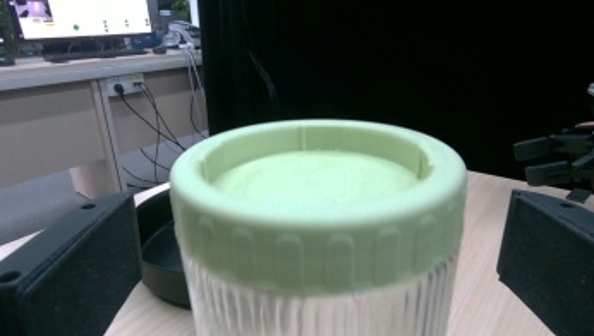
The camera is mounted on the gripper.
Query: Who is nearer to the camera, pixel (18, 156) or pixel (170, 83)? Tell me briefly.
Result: Pixel (18, 156), it seems.
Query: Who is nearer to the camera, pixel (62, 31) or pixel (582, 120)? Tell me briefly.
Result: Pixel (582, 120), it seems.
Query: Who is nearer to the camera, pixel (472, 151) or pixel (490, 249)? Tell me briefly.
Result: Pixel (490, 249), it seems.
